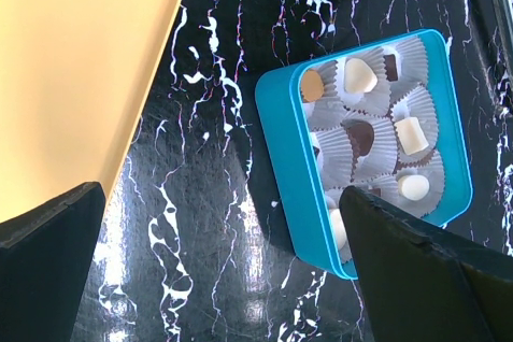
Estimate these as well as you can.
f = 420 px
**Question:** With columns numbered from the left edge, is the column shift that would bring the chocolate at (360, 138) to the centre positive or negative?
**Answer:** negative

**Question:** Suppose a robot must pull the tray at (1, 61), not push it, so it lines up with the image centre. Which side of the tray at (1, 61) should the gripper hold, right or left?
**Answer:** right

